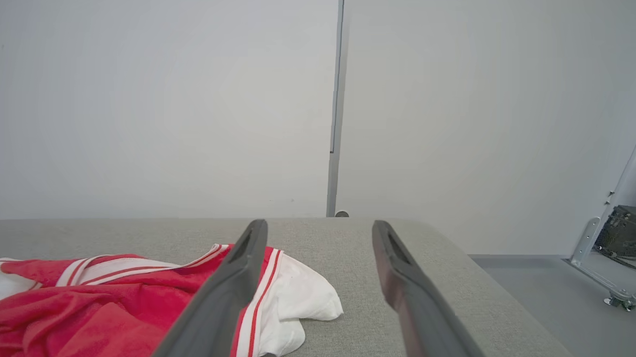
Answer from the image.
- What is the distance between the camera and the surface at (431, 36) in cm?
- That's 61.9 centimetres.
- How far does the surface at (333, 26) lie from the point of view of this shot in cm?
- Approximately 58.6 centimetres.
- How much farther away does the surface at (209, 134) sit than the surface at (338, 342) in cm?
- Depth difference is 40.2 centimetres.
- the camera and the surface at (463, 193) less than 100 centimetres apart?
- yes
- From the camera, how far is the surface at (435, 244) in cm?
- Depth: 46.9 centimetres.
